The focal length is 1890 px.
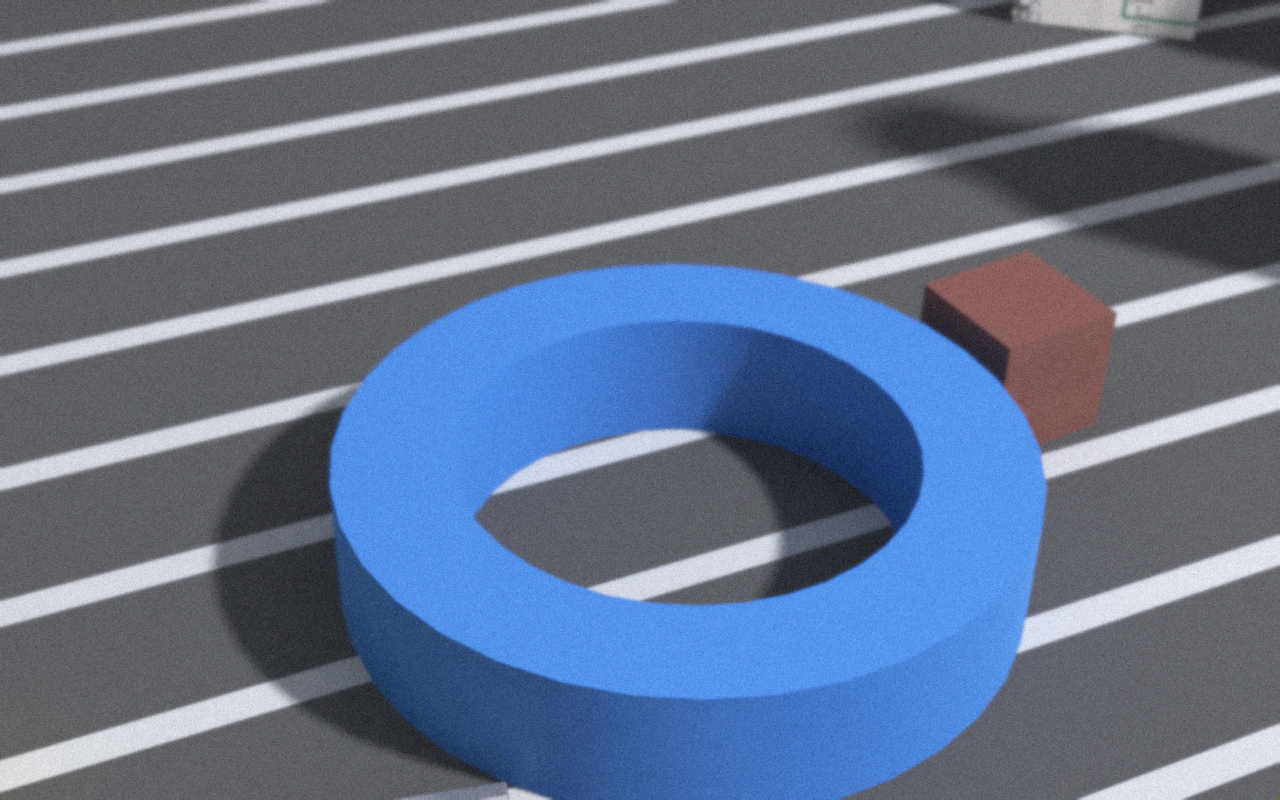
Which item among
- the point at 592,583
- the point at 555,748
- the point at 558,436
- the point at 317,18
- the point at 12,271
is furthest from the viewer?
the point at 317,18

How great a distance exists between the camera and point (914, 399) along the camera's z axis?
318 millimetres

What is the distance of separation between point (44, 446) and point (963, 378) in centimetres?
16.5

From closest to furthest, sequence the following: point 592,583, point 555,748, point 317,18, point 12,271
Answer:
point 555,748 → point 592,583 → point 12,271 → point 317,18

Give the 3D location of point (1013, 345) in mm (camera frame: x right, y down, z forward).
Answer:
(65, -10, 331)

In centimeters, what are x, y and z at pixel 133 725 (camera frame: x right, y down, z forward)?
(-7.7, 4.9, 28.6)

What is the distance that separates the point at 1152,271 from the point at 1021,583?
136 millimetres

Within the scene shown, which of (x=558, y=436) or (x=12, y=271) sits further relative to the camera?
(x=12, y=271)

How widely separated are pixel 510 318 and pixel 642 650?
89mm

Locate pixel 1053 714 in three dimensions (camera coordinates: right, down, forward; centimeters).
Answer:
(6.4, 4.8, 29.1)

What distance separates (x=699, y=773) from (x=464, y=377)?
87mm

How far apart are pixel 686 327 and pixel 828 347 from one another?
1.02 inches

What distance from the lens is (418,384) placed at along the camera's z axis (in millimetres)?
319

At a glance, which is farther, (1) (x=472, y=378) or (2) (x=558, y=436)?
(2) (x=558, y=436)

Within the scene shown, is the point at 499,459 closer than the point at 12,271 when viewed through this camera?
Yes

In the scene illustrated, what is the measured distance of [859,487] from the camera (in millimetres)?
336

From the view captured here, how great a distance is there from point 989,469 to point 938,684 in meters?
0.043

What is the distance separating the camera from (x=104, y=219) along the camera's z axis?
410 millimetres

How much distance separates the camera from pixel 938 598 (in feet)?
0.907

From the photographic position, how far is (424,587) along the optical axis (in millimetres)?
277

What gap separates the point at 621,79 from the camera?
470mm

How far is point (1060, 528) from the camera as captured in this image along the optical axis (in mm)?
329

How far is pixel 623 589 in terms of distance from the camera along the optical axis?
0.313 m
